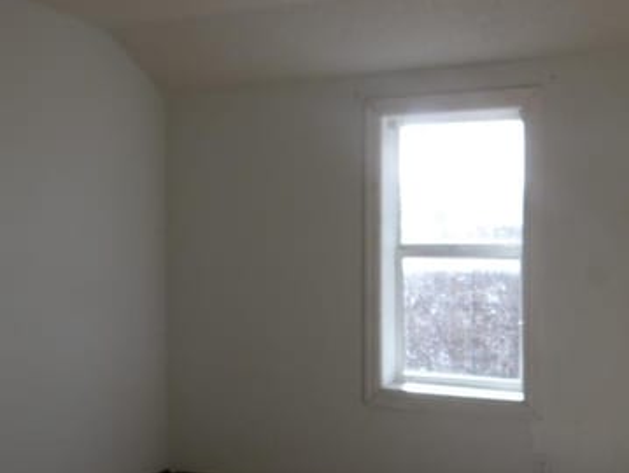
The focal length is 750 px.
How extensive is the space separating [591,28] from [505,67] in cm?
44

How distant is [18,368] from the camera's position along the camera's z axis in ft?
11.1

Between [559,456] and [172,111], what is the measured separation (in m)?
2.80

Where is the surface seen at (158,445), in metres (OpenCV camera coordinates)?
(-0.90, 1.21, 4.32)

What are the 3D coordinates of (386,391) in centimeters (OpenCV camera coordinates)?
(37, 80, 386)

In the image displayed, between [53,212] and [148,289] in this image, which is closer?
[53,212]

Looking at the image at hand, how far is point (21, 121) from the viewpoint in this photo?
341 centimetres

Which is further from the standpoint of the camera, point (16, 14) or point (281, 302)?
point (281, 302)

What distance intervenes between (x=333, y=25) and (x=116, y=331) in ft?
6.43

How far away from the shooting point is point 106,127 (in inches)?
155

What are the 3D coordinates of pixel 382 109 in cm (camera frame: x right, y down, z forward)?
(35, -66, 390)

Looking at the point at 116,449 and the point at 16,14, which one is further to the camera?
the point at 116,449

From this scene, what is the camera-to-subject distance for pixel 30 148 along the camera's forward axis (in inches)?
136

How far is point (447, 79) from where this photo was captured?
3785 millimetres

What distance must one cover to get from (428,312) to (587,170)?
1.08 metres

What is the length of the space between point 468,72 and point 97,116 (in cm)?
191

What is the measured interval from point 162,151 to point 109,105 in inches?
19.7

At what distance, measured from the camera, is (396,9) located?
343 cm

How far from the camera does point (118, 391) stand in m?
4.01

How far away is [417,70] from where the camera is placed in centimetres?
384

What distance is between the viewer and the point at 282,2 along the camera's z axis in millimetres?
3494
